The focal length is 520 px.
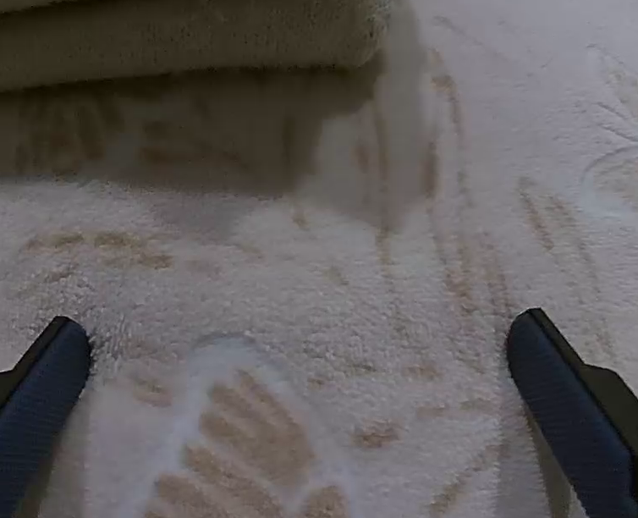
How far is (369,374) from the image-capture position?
0.11 m

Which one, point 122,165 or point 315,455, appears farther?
point 122,165

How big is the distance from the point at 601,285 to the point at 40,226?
0.475 ft

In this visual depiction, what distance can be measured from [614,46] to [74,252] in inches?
7.61

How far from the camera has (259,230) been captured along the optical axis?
0.406 ft

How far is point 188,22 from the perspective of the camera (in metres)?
0.12

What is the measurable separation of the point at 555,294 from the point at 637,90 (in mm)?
92

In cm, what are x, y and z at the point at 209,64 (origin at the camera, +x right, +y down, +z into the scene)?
(-3.0, -5.3, 13.4)

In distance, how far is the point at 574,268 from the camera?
0.12 m

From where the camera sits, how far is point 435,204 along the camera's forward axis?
0.426ft

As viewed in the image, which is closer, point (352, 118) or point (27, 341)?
point (27, 341)

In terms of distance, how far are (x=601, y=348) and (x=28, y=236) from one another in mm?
145

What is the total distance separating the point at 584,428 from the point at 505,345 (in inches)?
1.39

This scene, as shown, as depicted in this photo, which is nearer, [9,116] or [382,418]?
[382,418]

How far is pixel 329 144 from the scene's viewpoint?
0.14 m

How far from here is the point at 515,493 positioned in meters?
0.10

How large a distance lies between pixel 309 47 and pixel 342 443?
0.330 feet

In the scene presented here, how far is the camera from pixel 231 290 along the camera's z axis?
11.7cm

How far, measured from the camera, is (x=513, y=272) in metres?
0.12

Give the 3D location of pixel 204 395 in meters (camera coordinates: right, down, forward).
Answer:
(-0.024, 0.030, 0.107)

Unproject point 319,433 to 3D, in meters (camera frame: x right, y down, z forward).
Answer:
(0.000, 0.037, 0.106)
